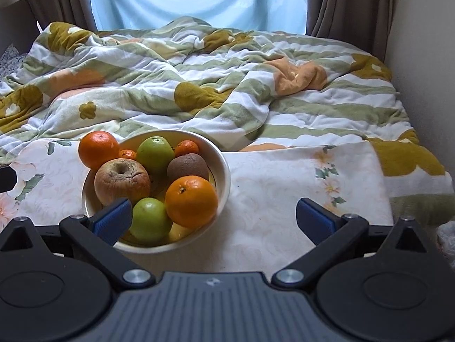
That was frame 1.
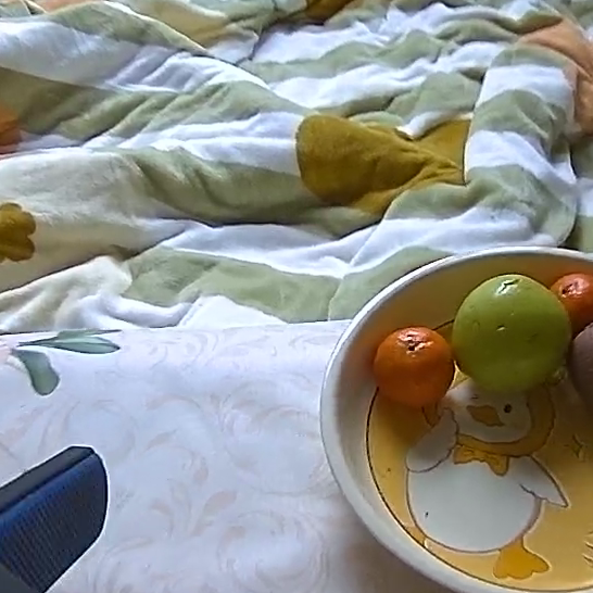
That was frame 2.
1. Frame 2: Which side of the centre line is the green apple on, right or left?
right
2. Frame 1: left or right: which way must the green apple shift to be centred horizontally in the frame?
right
